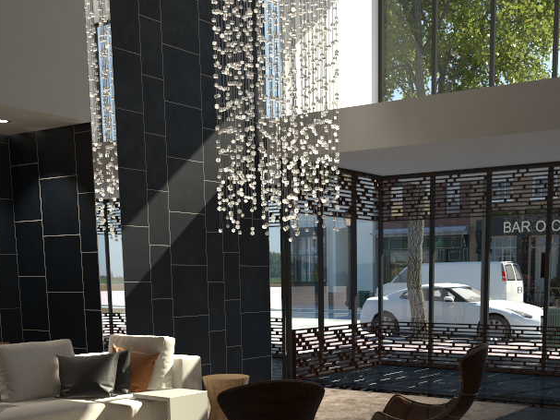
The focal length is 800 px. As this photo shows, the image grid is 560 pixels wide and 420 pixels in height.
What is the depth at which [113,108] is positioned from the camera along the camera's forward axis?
8361 millimetres

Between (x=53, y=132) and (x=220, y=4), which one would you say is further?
(x=220, y=4)

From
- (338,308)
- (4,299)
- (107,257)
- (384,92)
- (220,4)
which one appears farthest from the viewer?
(384,92)

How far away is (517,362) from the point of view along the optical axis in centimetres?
1065

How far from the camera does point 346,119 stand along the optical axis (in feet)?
32.4

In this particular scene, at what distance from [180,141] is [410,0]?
476cm

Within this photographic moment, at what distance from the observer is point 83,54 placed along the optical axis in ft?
26.7

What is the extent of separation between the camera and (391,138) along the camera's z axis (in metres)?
9.47

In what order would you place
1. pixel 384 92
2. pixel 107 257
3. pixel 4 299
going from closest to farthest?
pixel 107 257 → pixel 4 299 → pixel 384 92

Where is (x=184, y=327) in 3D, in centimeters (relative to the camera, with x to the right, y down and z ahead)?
(-106, 127, 884)

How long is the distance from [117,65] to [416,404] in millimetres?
4824

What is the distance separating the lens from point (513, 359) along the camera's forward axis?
1068 centimetres

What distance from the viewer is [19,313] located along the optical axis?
876 cm

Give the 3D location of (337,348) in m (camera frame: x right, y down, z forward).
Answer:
(0.78, 1.89, 11.01)

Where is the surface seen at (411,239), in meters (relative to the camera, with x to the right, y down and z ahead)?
(1.92, 0.41, 11.84)

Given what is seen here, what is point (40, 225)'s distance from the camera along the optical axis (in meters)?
8.59

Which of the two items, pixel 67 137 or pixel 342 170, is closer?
pixel 67 137

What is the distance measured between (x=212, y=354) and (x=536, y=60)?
5703mm

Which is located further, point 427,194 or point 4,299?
point 427,194

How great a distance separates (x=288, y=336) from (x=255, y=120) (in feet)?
8.67

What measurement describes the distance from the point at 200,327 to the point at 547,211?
486 centimetres

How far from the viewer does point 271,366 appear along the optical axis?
9.98 meters

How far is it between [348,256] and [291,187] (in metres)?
1.64
